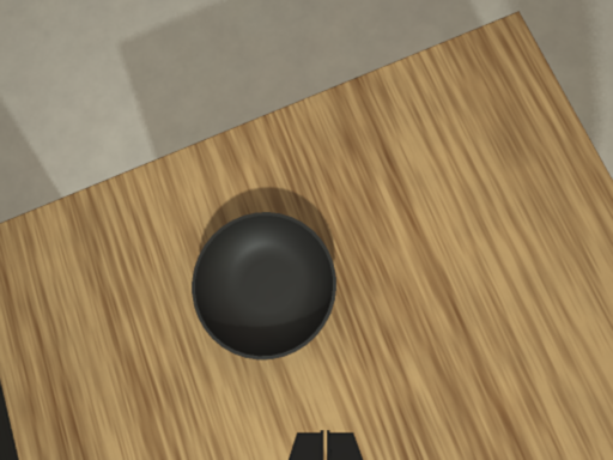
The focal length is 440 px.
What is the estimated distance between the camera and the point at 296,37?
4.420 ft

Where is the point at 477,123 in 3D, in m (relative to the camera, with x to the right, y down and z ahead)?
(0.161, -0.100, 0.418)

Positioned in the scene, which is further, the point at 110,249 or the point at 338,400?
the point at 110,249

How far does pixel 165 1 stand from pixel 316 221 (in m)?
1.308

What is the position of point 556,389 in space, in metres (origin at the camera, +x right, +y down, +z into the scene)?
(0.209, 0.134, 0.373)

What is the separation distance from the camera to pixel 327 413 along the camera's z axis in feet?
1.268

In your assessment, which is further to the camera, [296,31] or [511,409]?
[296,31]

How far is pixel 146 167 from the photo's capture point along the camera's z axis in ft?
1.451

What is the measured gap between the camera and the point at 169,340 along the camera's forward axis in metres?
0.410

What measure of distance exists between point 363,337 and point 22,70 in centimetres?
152.7

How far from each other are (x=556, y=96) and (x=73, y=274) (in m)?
0.489

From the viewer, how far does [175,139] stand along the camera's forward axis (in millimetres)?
1327

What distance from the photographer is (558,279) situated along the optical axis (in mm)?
387

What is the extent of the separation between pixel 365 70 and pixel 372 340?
3.553 feet

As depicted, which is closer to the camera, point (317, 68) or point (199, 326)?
point (199, 326)

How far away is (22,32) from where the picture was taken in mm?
1442

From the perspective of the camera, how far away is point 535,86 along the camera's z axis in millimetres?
419
